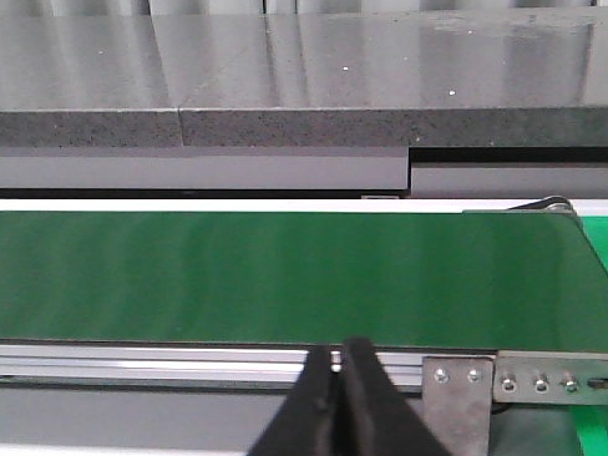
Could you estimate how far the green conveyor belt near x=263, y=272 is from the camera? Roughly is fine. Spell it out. thirty-seven centimetres
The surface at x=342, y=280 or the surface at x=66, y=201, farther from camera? the surface at x=66, y=201
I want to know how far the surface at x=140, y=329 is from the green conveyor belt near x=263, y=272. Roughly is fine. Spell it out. eight centimetres
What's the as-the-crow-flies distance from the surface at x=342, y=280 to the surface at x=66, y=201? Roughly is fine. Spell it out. forty-one centimetres
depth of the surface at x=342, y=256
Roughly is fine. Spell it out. thirty-eight centimetres
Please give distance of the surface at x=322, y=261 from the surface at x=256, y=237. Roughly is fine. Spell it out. five centimetres
